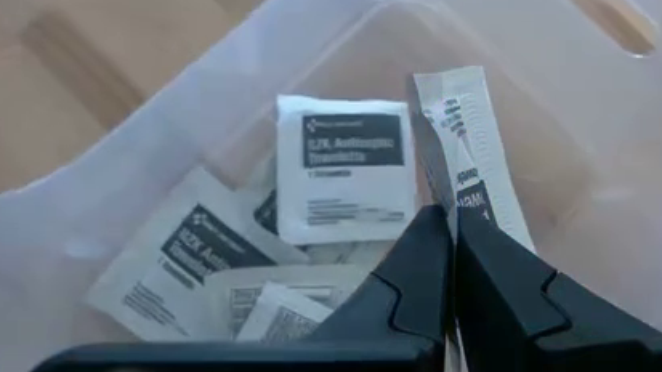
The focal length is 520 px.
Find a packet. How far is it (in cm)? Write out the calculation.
Pixel: (345, 156)
Edge pixels: (345, 101), (345, 241)
Size in pixels = 241 − 101 = 140 px
Physical size ≈ 5.1 cm
Depth = focal length × physical size / size in pixels = 520 × 5.1 / 140 = 18.9 cm
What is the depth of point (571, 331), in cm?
6.0
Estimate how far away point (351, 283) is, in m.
0.182
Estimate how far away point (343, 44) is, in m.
0.213
